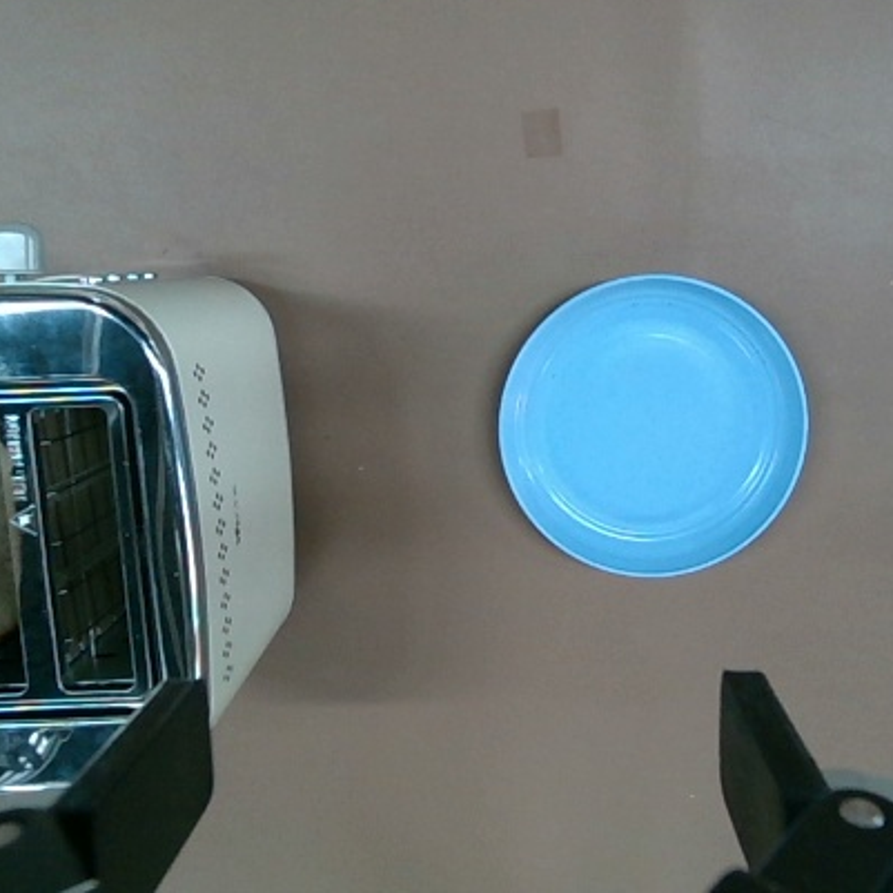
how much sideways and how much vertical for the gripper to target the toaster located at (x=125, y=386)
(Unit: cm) Left: 17.3 cm; up: 3.4 cm.
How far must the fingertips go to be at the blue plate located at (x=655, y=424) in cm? ~42.0 cm.
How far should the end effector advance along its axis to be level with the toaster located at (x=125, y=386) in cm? ~23.1 cm.
